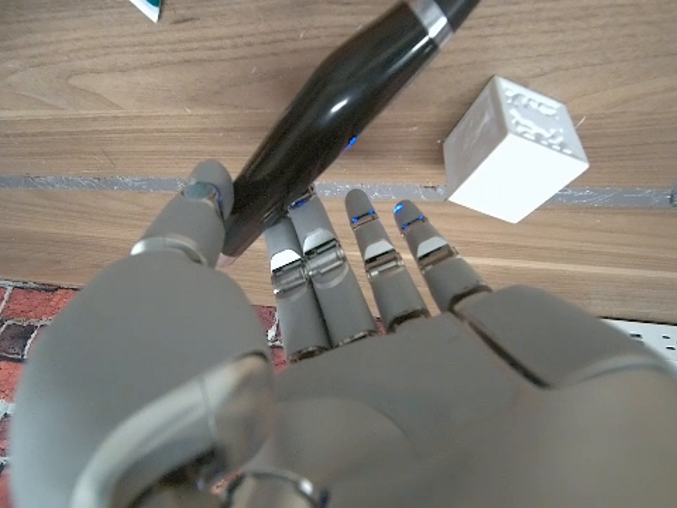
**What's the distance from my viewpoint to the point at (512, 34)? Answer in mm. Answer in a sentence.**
The point at (512, 34) sits about 190 mm away.

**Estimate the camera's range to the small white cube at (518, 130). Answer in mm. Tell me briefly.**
About 189 mm.

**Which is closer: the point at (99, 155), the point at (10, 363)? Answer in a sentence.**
The point at (99, 155) sits closer.

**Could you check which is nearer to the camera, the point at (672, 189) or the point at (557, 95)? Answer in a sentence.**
The point at (557, 95) is nearer the lens.

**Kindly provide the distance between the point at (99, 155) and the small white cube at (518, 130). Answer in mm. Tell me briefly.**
Roughly 349 mm.

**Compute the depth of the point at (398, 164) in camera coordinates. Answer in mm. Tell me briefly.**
About 268 mm.

